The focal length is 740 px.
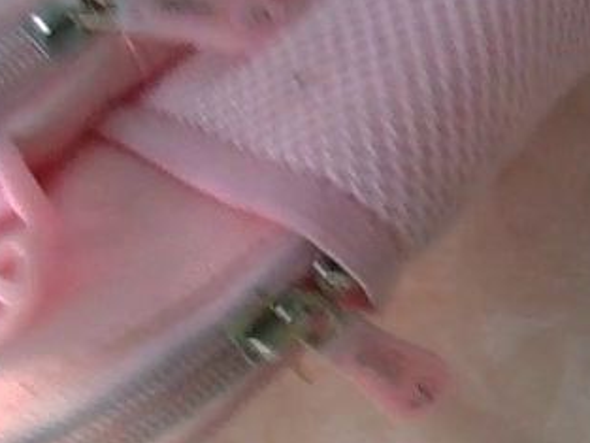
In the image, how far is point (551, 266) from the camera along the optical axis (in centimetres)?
20.3

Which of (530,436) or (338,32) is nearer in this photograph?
(338,32)

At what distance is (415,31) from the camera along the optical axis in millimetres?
130

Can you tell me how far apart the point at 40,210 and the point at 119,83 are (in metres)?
0.031

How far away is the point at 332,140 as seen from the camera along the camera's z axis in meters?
0.125

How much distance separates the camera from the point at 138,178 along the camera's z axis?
136 mm

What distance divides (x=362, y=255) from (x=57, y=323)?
5.0 cm

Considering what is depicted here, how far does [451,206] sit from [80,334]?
0.066 meters

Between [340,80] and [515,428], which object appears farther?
[515,428]

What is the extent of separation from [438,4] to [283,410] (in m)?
0.171

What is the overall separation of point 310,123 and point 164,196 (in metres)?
0.028

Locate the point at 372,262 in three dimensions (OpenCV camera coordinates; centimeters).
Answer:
(1.3, 0.7, 12.0)

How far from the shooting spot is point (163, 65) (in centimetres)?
14.7

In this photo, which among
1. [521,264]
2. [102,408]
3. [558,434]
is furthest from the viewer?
[521,264]

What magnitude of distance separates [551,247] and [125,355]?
0.438ft

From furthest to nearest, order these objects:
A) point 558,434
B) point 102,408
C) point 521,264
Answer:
point 521,264 → point 558,434 → point 102,408

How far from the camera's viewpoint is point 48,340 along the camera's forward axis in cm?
12.0

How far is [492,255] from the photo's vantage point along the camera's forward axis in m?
0.220

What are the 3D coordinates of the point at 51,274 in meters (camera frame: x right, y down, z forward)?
(-0.040, 0.009, 0.126)

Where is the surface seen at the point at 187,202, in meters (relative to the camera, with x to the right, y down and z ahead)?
(-0.018, -0.003, 0.130)

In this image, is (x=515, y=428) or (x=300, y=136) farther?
(x=515, y=428)

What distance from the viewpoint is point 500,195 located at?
0.745 ft

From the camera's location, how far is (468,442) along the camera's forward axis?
0.659 feet
